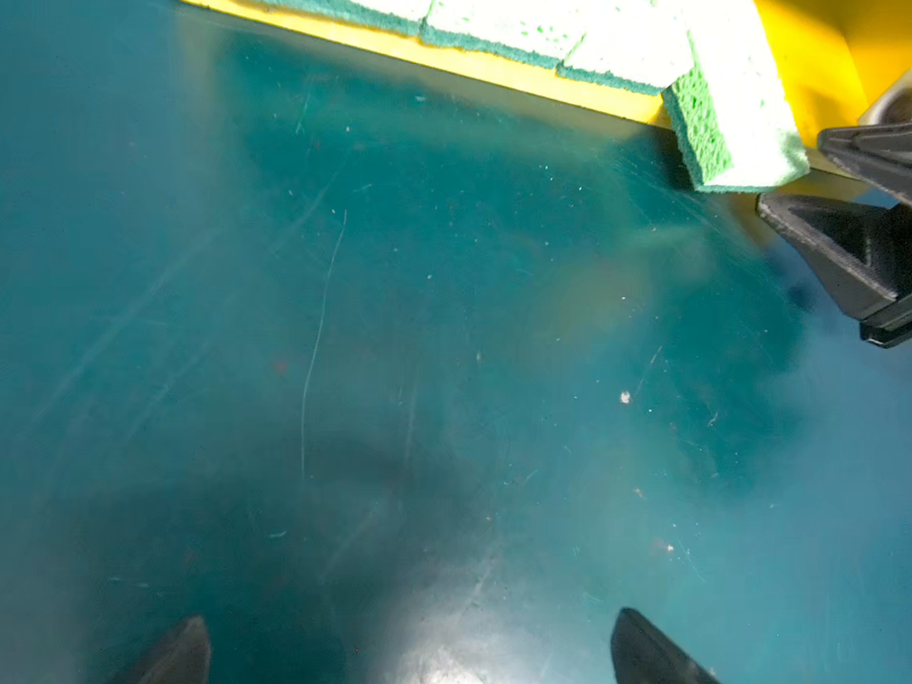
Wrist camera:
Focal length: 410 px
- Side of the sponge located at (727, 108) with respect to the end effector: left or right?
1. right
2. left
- 1
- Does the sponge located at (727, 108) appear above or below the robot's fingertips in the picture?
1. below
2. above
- 2
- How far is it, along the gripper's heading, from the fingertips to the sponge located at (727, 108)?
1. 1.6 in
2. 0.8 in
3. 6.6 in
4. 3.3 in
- 3
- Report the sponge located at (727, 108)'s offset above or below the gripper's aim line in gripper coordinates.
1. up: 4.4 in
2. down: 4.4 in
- 1
